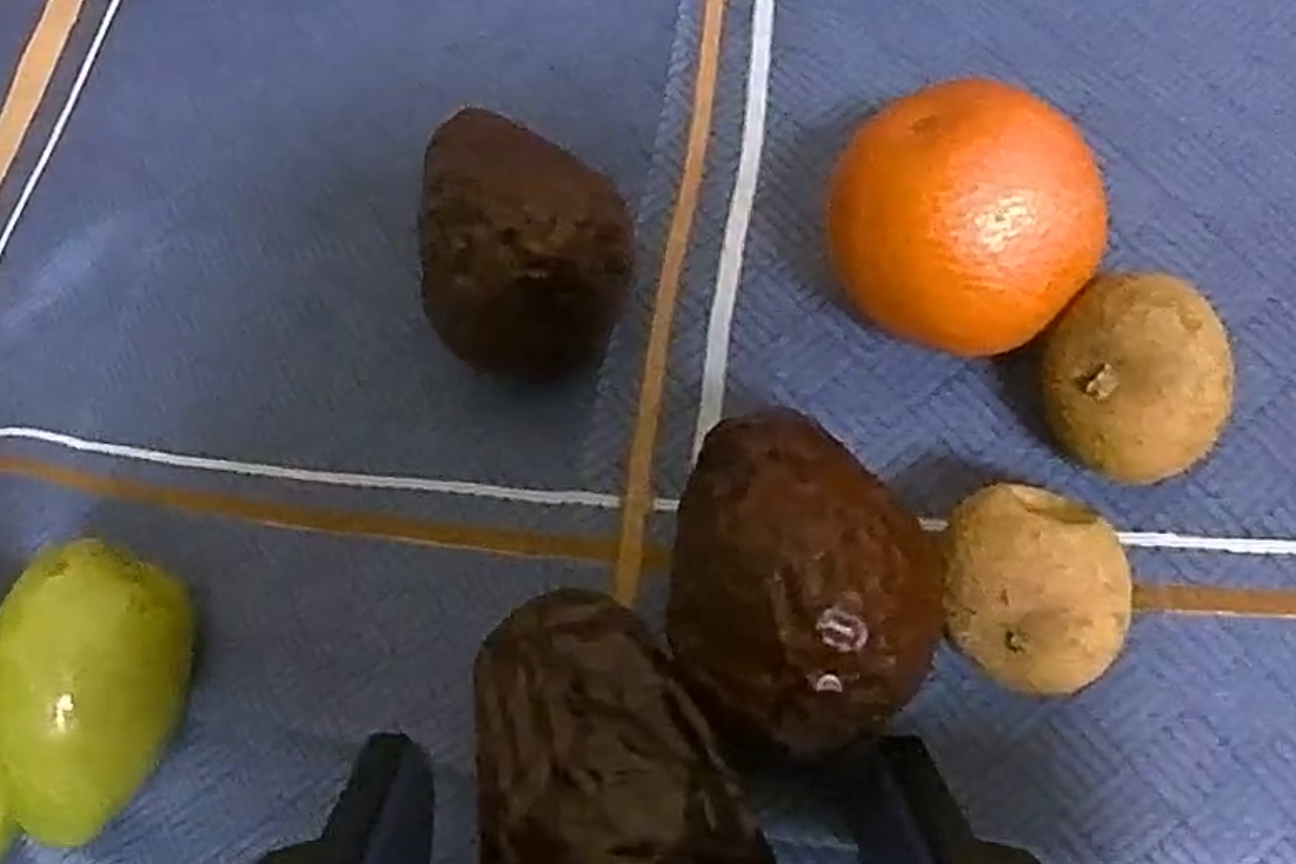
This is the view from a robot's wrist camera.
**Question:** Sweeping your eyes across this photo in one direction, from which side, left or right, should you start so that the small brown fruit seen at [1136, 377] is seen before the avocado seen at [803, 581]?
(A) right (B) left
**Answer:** A

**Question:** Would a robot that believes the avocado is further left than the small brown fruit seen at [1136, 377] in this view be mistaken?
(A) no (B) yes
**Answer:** A

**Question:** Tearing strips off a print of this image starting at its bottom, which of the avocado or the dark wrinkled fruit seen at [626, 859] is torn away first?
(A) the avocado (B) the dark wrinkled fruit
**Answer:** B

